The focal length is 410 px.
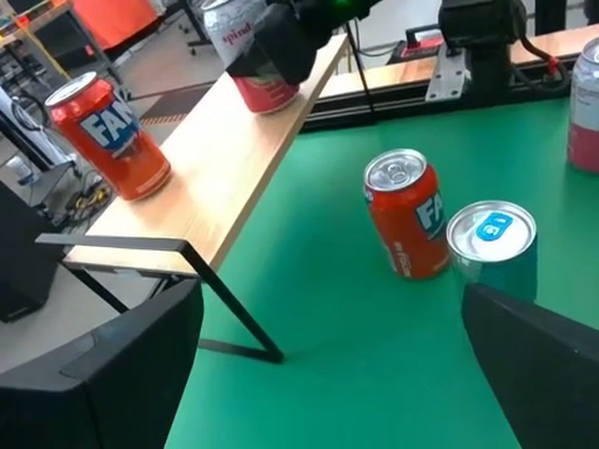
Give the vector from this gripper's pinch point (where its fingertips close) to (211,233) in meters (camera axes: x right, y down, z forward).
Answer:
(-0.084, -0.012, 0.232)

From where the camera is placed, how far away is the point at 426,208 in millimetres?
345

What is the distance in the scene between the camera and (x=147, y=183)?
0.418 meters

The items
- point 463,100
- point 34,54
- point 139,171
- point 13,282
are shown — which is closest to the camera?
point 139,171

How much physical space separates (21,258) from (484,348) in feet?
8.704

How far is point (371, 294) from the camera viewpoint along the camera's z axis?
42.1cm

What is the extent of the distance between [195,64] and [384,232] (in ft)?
14.564

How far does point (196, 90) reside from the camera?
372.3 cm

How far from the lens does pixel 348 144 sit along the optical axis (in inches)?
24.92

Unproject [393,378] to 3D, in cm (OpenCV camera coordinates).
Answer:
(8.2, 13.4, 35.1)

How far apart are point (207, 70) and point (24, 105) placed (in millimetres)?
1635

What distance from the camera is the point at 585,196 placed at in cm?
40.5

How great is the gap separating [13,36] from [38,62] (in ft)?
1.521

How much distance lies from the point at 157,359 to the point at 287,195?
0.523 m

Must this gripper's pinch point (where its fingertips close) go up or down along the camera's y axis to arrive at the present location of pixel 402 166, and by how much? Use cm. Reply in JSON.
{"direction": "up", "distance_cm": 7.0}

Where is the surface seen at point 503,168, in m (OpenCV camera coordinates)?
(0.239, -0.065, 0.474)

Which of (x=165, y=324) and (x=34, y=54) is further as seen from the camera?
(x=34, y=54)

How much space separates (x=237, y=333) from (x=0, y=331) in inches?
93.37

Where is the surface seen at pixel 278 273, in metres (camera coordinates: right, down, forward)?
(-0.025, 0.060, 0.493)

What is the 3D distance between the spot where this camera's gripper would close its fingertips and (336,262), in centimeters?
36.3

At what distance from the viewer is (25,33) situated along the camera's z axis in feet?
10.994

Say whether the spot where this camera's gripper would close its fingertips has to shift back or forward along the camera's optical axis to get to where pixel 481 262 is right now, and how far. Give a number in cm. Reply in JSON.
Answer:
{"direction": "forward", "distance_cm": 13.7}

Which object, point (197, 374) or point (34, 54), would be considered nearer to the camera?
point (197, 374)

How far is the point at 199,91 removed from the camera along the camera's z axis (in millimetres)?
3669

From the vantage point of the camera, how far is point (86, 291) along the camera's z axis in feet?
6.994

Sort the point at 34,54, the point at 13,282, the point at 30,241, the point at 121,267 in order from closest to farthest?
the point at 121,267 → the point at 13,282 → the point at 30,241 → the point at 34,54

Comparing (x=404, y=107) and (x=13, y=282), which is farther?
(x=13, y=282)
